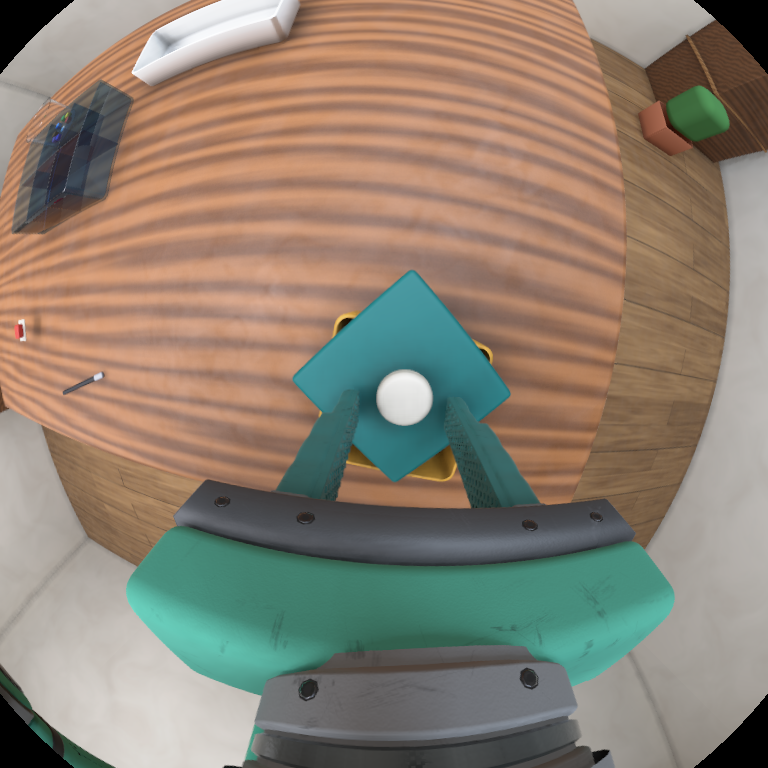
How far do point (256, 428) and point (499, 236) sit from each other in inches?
12.38

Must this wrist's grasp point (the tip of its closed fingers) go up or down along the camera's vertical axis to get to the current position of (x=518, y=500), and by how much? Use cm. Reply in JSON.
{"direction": "down", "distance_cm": 2.3}

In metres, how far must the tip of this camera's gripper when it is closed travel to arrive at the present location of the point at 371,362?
0.039

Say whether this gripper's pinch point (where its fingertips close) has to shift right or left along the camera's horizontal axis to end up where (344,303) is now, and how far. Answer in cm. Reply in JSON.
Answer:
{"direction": "left", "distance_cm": 4.9}

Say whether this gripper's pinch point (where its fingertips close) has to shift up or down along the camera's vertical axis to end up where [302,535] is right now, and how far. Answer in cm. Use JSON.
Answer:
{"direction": "down", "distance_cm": 1.8}

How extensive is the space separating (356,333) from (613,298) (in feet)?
0.911

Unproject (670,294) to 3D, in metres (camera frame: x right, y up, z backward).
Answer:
(1.353, 0.423, -0.892)

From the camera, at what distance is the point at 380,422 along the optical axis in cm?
22.0

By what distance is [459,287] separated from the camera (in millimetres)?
254

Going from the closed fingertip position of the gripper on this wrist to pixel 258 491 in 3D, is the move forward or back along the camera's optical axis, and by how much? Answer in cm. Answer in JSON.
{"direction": "back", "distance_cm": 13.2}

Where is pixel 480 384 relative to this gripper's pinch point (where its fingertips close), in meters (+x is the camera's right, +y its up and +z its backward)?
(0.057, 0.017, -0.002)

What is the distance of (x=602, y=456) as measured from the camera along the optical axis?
1.130 metres

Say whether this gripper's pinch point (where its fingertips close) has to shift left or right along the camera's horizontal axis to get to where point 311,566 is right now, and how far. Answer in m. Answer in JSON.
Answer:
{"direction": "left", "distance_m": 0.028}

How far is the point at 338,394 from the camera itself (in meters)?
0.215

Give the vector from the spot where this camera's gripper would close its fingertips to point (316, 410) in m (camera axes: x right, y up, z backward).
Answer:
(-0.081, -0.009, -0.085)

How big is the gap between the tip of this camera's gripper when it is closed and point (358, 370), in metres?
0.041

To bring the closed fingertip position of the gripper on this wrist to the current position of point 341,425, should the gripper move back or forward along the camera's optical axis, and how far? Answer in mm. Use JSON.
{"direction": "back", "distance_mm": 60}

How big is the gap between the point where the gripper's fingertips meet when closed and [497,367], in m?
0.122

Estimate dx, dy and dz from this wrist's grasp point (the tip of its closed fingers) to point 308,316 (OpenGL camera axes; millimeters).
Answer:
(-83, 81, -59)

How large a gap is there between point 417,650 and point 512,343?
27.4 cm
